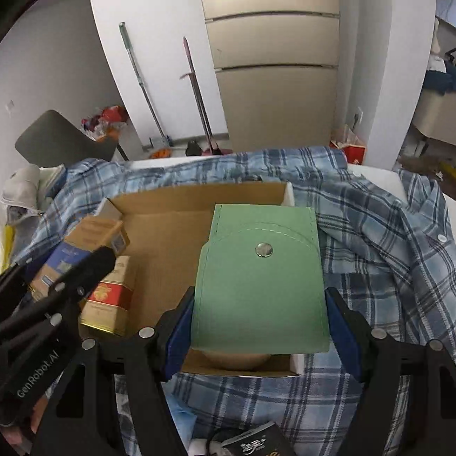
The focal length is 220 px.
Quick one: is the green pouch under 2 inches wide?
nope
What distance separates the cardboard box located at [168, 222] from the camera? Roughly is fine.
Somewhere near 10 inches.
How far from the green pouch located at [254, 303] is the cardboard box located at [168, 222]? Roughly is fine.
That's roughly 7 inches.
